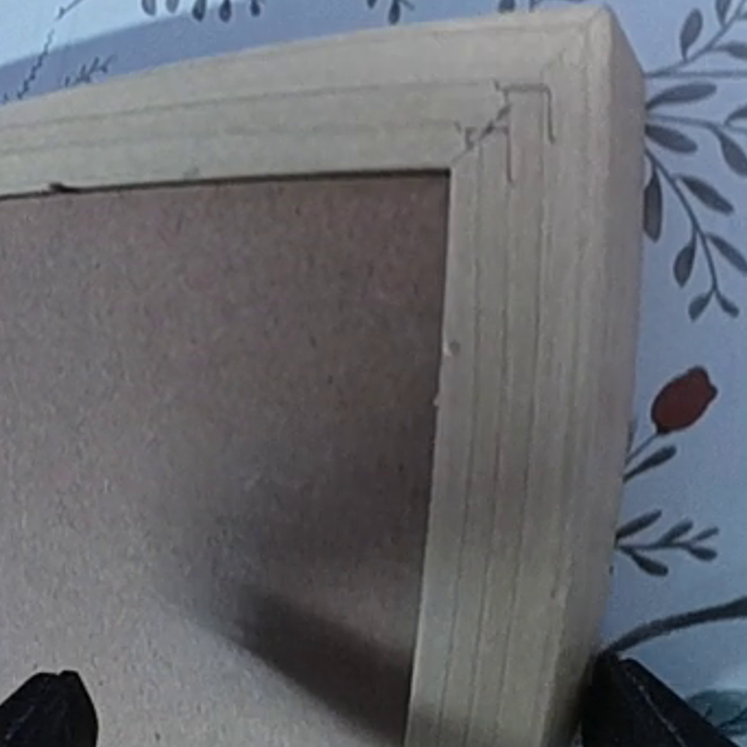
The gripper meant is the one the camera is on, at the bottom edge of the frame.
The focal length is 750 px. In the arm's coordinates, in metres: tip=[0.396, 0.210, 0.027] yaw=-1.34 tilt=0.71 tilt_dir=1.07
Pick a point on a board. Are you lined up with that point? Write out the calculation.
Board: at (60, 468)
Where the gripper would land if it went straight down: (366, 689)
Gap right in the image: about -0.066 m
Gap up in the image: about 0.029 m
Image right, in the arm's axes = (cos(yaw), sin(yaw)) = (cos(-1.34), sin(-1.34)) = (0.229, -0.973)
Image up, in the arm's axes = (-sin(yaw), cos(yaw)) = (0.973, 0.229)
Move = gap right * image right + gap up * image up = -0.066 * (0.229, -0.973) + 0.029 * (0.973, 0.229) = (0.013, 0.071) m
Goal = tip + move = (0.396, 0.210) + (0.013, 0.071) = (0.409, 0.281) m
Length of the move = sqrt(0.013^2 + 0.071^2) = 0.072 m
Lined up (within 0.02 m)? 0.072 >= 0.02, so no
